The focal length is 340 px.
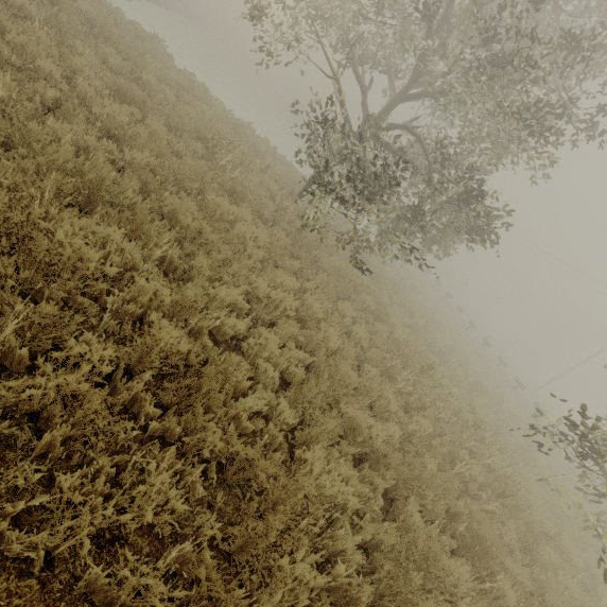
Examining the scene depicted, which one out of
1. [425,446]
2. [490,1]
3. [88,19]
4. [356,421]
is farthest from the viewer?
[88,19]

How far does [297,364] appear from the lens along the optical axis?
5842 millimetres

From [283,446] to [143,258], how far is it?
3.10m

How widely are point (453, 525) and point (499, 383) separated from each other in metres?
15.9

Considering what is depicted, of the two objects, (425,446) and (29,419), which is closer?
(29,419)

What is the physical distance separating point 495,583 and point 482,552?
1.42 ft

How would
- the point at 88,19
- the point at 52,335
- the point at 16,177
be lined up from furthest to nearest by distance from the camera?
the point at 88,19 → the point at 16,177 → the point at 52,335

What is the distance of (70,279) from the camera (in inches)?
145

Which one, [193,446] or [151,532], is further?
[193,446]

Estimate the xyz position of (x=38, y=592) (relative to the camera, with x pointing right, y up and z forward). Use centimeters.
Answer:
(-163, -179, 216)

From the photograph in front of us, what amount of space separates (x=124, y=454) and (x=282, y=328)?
11.2 feet

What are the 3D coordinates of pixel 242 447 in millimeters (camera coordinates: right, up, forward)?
(-600, -1433, 3398)

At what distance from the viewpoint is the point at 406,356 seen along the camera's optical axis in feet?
30.7

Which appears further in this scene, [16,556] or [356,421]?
[356,421]

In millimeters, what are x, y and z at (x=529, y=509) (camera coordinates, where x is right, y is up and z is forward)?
(5870, -5367, 8540)

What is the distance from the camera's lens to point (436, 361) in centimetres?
1189

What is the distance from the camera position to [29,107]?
16.3ft

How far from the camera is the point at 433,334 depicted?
15.4m

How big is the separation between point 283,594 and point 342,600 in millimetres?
714

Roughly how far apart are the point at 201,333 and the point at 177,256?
132 cm

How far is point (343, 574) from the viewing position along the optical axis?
134 inches

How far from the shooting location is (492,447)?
910cm
